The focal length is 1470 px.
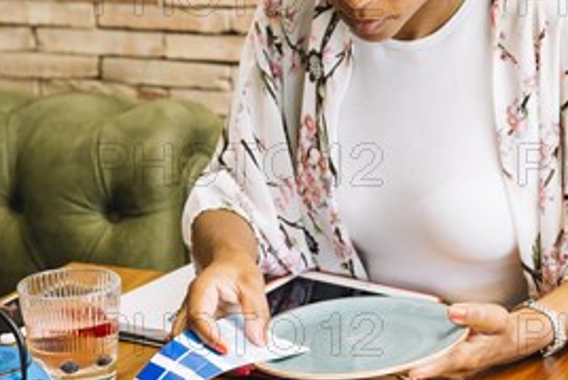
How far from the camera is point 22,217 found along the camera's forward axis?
2.66 metres

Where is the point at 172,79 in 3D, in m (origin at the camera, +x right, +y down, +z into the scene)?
(-0.22, -0.22, 2.94)

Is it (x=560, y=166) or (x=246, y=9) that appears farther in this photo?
(x=246, y=9)

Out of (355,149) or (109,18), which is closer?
(355,149)

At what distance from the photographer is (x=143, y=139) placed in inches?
100

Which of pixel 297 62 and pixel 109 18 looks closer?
pixel 297 62

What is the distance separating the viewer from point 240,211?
1.96 metres

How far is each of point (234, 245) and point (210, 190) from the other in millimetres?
152

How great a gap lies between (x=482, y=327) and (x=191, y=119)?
115 cm

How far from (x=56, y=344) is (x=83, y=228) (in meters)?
0.90

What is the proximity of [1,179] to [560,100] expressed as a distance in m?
1.22

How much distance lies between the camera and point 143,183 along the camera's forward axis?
8.34 ft

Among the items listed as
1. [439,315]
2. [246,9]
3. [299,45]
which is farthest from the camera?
[246,9]

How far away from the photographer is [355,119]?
6.25 feet

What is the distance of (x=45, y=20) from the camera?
9.89 ft

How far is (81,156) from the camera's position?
2584mm

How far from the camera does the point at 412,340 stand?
5.30ft

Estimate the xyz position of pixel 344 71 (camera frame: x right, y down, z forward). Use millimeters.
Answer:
(78, -153, 1906)

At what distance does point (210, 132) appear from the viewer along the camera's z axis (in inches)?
104

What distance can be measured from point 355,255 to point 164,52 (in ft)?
3.65

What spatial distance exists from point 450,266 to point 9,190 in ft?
3.49

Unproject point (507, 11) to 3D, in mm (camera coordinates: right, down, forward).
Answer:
(276, -220, 1825)

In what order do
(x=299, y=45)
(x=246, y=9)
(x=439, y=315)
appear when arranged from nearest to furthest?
(x=439, y=315) < (x=299, y=45) < (x=246, y=9)
